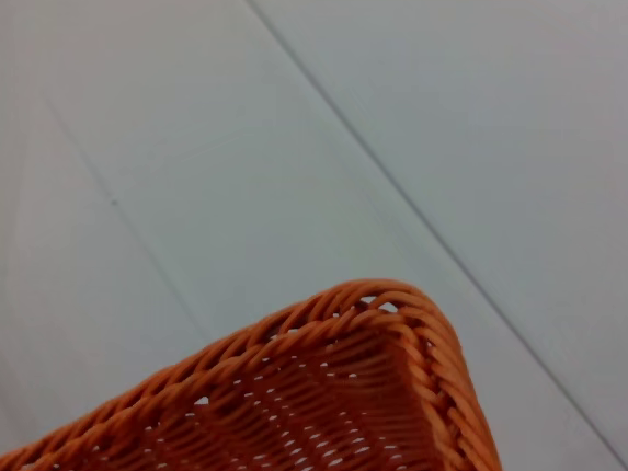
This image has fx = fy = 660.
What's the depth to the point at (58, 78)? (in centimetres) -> Looks like 57.8 cm.
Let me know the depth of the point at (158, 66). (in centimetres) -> Estimated at 56.2 cm.
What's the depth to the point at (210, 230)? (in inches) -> That's 21.0 in.
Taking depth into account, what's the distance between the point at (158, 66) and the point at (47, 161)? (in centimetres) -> Roughly 12.3 cm in a straight line.
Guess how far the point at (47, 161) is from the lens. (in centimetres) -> The depth is 56.8 cm.
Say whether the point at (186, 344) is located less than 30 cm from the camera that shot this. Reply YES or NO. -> NO
